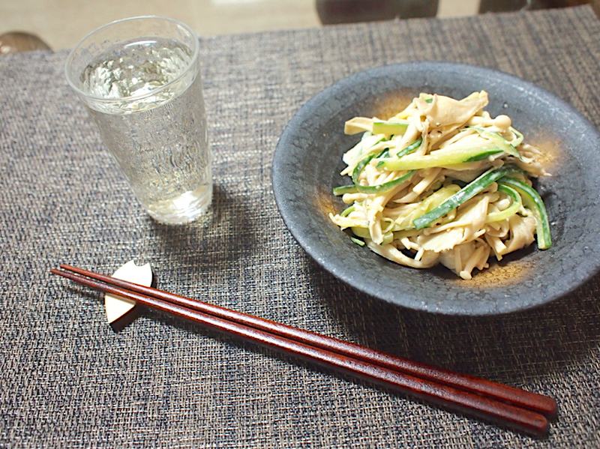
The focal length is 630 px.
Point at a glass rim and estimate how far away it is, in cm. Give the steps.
Position in the image: (135, 97)
Edges: (66, 77), (198, 43)
Apparent size = √((198 - 66)² + (77 - 43)²) = 136 px
True size ≈ 6.4 cm
Depth = focal length · true size / apparent size = 630 · 6.4 / 136 = 29.6 cm
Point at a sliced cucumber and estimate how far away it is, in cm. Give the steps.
Position in the image: (440, 157)
Edges: (379, 166), (503, 150)
Apparent size = √((503 - 379)² + (166 - 150)²) = 125 px
True size ≈ 5.9 cm
Depth = focal length · true size / apparent size = 630 · 5.9 / 125 = 29.7 cm
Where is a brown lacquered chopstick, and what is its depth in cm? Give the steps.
Position in the image: (349, 351)
Edges: (61, 264), (556, 411)
Apparent size = √((556 - 61)² + (411 - 264)²) = 516 px
True size ≈ 22.8 cm
Depth = focal length · true size / apparent size = 630 · 22.8 / 516 = 27.8 cm
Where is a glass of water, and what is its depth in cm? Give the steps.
Position in the image: (149, 110)
Edges: (118, 22), (188, 221)
Apparent size = √((188 - 118)² + (221 - 22)²) = 211 px
True size ≈ 10.6 cm
Depth = focal length · true size / apparent size = 630 · 10.6 / 211 = 31.6 cm
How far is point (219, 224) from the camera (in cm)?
34.9
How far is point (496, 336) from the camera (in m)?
0.294
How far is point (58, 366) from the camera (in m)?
0.295
